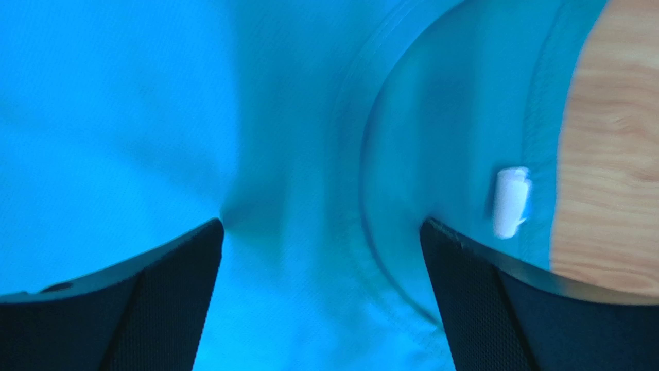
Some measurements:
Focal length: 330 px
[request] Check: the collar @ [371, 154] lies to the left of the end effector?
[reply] no
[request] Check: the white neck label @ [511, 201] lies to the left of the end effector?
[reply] no
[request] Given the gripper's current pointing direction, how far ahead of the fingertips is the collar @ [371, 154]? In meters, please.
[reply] around 0.018 m
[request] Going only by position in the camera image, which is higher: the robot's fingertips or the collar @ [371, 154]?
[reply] the collar @ [371, 154]
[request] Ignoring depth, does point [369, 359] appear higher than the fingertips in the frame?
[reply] no
